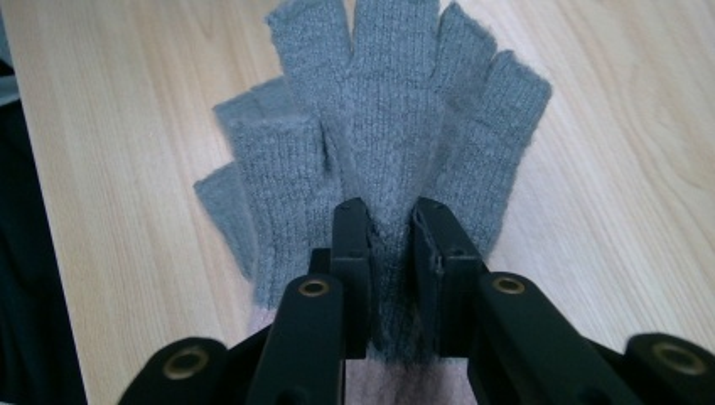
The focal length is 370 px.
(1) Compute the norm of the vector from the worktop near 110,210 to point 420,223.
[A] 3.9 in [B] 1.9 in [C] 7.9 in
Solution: [C]
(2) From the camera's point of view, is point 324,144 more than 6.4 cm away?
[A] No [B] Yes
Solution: [B]
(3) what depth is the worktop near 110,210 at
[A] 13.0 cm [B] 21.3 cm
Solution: [B]
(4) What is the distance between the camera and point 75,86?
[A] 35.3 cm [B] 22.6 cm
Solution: [B]
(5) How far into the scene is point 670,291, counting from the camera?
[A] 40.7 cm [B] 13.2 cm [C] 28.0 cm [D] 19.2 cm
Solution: [D]
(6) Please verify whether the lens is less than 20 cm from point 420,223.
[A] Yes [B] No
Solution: [A]
